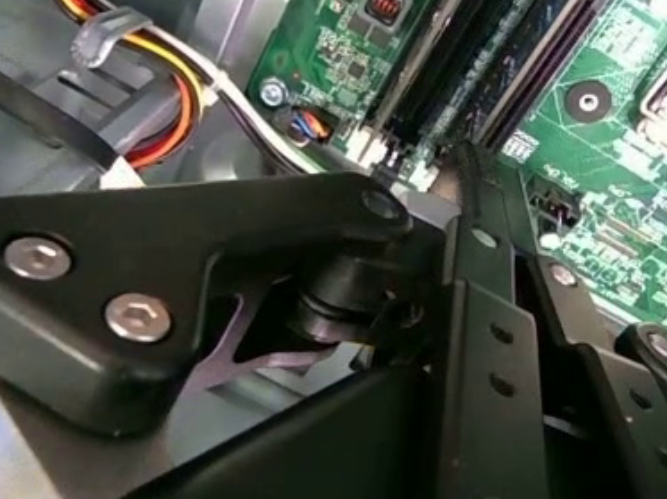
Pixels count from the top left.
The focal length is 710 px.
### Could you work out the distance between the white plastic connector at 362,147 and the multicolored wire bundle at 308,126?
0.015 metres

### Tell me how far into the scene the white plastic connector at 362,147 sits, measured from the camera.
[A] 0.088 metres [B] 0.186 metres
B

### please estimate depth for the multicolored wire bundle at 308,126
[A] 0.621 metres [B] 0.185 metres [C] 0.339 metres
B

